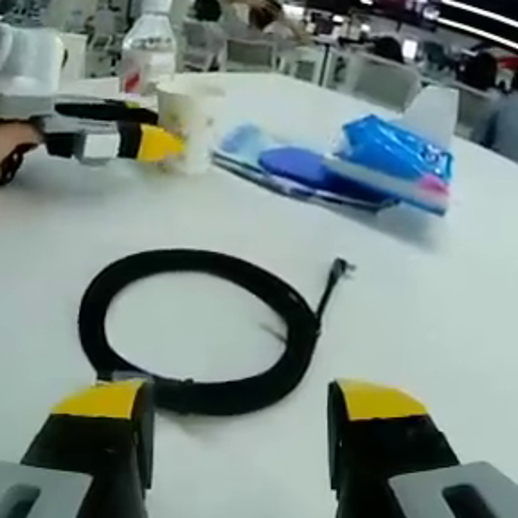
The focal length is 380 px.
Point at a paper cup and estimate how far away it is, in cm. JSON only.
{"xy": [187, 105], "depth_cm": 34.0}
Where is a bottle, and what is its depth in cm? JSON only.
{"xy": [148, 45], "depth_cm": 36.9}
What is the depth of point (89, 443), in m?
0.072
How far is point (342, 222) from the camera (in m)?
0.345
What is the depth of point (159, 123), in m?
0.364
